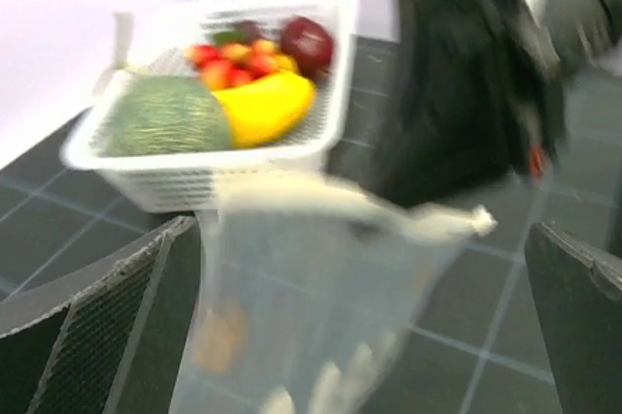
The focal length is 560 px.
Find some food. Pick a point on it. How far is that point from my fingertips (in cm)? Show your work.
Where the fingertips would meet: at (364, 235), depth: about 14.9 cm
Food: at (167, 115), depth: about 51.2 cm
Ahead = object depth - fingertip depth = 51.2 - 14.9 = 36.3 cm
Right of the fingertips: about -19.1 cm
Down from the fingertips: about -6.6 cm
Straight-line distance = sqrt(ahead^2 + right^2 + down^2) = sqrt(36.3^2 + (-19.1)^2 + (-6.6)^2) = 41.5 cm
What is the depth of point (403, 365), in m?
0.433
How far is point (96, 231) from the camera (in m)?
0.579
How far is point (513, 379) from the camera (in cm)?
41.5
